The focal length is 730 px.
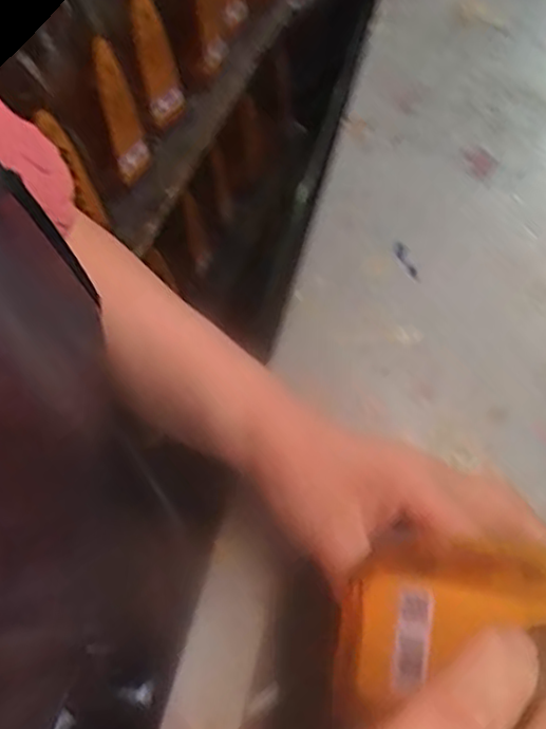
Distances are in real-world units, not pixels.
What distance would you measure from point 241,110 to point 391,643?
84.2 cm

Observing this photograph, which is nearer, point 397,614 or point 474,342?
point 397,614

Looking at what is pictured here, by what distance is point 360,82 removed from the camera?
2.231 feet

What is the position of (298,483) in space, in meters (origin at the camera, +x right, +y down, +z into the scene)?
(0.012, 0.055, 0.336)

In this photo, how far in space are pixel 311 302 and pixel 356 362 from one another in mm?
63

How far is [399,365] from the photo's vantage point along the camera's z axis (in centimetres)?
48.4

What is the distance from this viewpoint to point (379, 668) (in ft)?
0.84

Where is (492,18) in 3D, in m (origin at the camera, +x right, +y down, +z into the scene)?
(0.221, -0.348, 0.753)

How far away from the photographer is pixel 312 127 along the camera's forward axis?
114.3cm

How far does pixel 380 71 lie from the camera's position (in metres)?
0.70

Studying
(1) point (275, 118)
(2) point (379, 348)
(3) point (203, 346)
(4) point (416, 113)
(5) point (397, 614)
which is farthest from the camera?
(1) point (275, 118)

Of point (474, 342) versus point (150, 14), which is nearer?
point (474, 342)

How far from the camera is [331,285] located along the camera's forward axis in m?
0.53

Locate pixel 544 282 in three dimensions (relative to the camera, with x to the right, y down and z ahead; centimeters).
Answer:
(19.7, -5.9, 53.9)

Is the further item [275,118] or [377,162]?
[275,118]

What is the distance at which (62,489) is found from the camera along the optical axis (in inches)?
11.96

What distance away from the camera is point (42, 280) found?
0.33m

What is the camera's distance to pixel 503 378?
48.5cm

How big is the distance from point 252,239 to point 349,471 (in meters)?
0.78

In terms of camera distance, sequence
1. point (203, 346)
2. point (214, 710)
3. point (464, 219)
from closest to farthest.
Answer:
point (214, 710)
point (203, 346)
point (464, 219)

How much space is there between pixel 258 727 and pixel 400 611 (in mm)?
104

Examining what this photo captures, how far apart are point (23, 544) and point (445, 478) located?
188 mm

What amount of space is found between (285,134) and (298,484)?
0.88m
